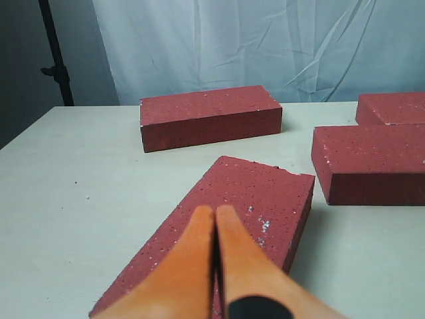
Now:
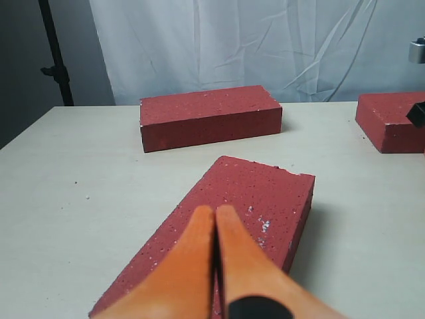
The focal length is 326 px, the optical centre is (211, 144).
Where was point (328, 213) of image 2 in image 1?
[328, 213]
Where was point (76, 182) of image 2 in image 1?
[75, 182]
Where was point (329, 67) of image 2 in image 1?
[329, 66]
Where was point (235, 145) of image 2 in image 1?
[235, 144]
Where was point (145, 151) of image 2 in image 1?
[145, 151]
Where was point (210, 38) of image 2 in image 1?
[210, 38]
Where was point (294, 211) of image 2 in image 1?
[294, 211]
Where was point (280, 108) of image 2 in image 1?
[280, 108]
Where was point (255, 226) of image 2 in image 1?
[255, 226]
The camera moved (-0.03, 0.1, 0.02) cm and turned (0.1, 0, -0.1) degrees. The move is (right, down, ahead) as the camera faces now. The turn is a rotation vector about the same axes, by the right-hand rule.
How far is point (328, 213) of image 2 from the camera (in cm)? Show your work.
Match in image 1: (328, 213)
Lens distortion: small
Corrected for the turn = (328, 213) rotated by (-0.1, 0, 0.1) degrees = (328, 214)
Shift in y = 214 - 213 = 1 px, too small to triangulate
Depth ~ 39.6 cm
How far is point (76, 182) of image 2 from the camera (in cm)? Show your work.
Match in image 1: (75, 182)
Lens distortion: small
Corrected for the turn = (75, 182) rotated by (-0.1, 0, 0.1) degrees = (75, 182)
Shift in x = 75 - 76 = -1 px, too small to triangulate
Depth ~ 47.9 cm
